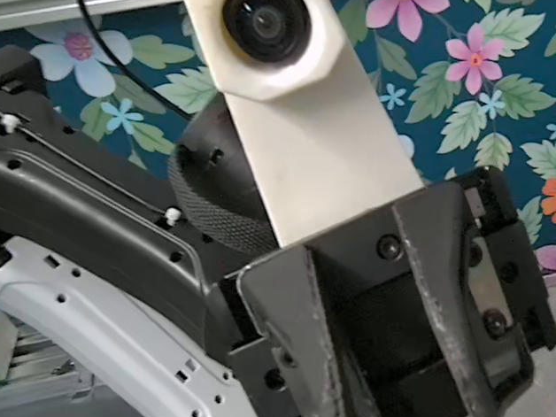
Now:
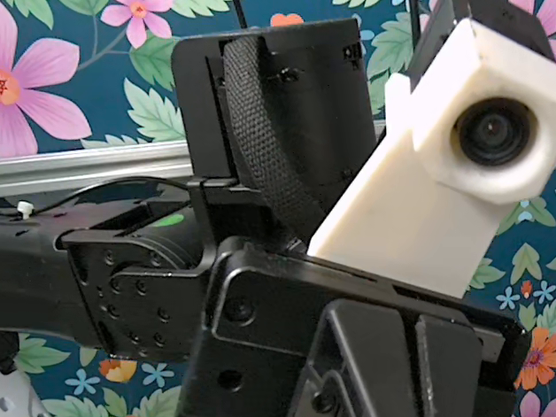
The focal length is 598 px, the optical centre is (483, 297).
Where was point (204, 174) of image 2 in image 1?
moved
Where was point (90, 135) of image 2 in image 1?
out of view
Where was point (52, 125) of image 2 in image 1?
out of view
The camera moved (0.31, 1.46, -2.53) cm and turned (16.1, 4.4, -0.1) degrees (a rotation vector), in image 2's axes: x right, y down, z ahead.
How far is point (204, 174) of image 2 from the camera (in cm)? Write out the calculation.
Match in image 1: it moved, so can't triangulate
Estimated depth ≈ 23.7 cm
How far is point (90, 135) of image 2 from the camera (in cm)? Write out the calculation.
Match in image 1: out of view, so can't triangulate
Estimated depth ≈ 58.1 cm
